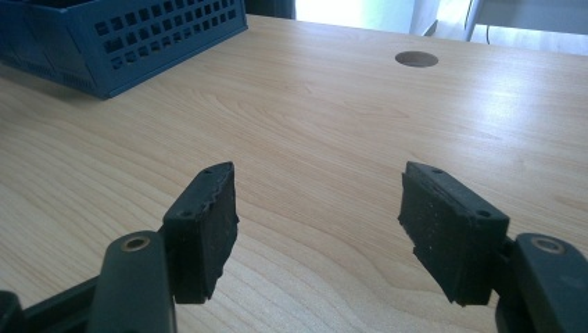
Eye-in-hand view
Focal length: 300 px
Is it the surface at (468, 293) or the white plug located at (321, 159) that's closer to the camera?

not in this picture

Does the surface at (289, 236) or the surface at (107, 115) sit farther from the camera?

the surface at (107, 115)

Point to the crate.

(125, 35)

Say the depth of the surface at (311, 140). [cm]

24.9 cm

